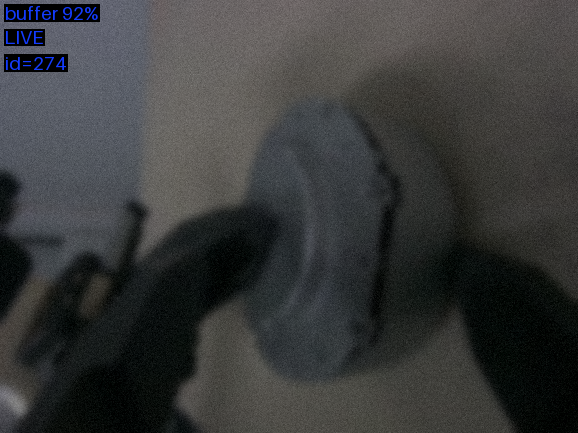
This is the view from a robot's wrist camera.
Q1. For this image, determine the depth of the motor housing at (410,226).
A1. ~83 mm

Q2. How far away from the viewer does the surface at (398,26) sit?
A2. ~124 mm

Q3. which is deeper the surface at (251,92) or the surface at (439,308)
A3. the surface at (251,92)

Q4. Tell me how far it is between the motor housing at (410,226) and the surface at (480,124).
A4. ~37 mm

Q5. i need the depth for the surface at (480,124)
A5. ~95 mm

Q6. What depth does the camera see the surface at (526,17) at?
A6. ~87 mm

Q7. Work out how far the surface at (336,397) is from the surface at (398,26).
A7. ~136 mm

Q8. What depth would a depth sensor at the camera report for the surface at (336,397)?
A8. ~137 mm

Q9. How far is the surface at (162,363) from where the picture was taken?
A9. ~68 mm

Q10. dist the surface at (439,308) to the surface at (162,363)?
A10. ~66 mm

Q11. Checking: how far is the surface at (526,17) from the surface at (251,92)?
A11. ~163 mm

